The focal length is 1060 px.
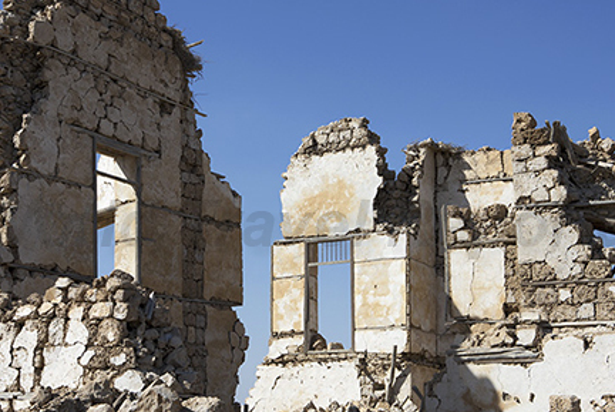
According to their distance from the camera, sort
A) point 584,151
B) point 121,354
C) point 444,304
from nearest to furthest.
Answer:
point 121,354, point 584,151, point 444,304

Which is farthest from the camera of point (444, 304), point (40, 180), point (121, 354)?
point (444, 304)

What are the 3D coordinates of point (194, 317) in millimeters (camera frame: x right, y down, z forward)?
(-1394, 1368, 13101)

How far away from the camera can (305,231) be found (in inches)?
723

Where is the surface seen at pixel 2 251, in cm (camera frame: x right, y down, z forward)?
(-308, 46, 1075)

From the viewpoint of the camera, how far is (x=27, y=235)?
11.1 m

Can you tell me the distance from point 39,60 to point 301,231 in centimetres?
762

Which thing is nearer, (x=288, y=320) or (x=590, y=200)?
(x=590, y=200)

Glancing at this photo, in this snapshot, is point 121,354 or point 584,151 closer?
point 121,354

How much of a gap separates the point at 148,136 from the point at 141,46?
44.0 inches

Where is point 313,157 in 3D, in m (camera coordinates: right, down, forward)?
(0.11, -0.84, 18.57)

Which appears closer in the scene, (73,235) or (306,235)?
(73,235)

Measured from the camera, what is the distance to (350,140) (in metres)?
18.2

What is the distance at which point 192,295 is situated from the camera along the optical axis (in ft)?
43.3

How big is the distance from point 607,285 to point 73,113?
6.23 m

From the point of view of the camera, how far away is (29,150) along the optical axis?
11183mm

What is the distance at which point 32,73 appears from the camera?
11.6 m

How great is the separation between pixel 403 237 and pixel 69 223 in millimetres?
7069

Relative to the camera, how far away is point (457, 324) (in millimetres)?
17455

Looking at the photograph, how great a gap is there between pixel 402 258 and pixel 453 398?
16.8 feet

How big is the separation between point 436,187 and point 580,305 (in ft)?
21.8

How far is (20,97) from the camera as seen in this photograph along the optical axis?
11.4 meters

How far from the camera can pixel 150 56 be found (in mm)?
13242
